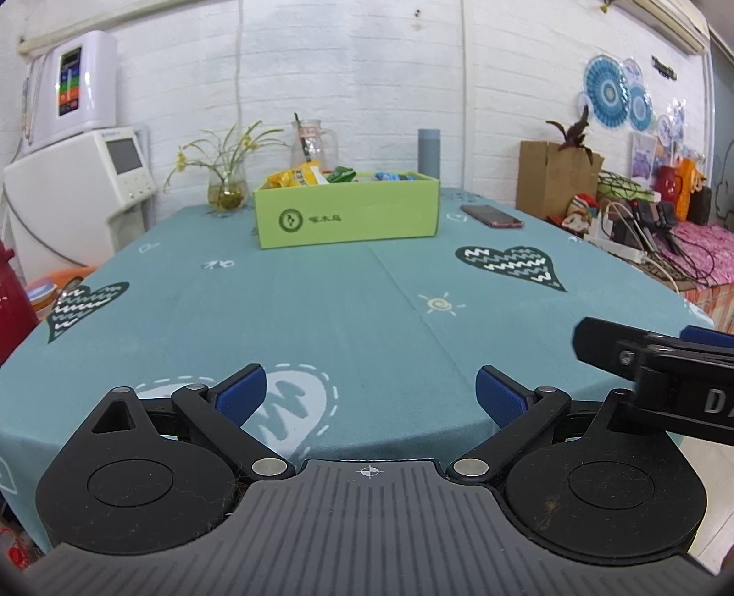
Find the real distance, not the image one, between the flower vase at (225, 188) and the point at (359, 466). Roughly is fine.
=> 848 millimeters
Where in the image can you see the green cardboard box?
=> (347, 216)
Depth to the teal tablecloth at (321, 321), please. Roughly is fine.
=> 316 millimeters
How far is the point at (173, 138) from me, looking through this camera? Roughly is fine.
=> 794 millimeters
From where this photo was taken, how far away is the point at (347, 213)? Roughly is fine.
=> 501 millimeters
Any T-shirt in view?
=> no
